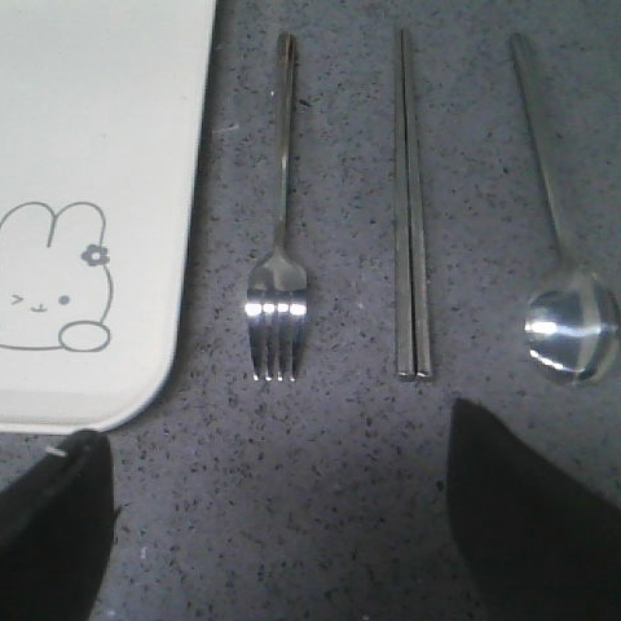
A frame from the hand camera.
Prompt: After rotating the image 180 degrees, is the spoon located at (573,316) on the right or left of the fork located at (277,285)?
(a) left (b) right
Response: (a)

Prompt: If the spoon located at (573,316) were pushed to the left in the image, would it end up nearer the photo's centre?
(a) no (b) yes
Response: (b)

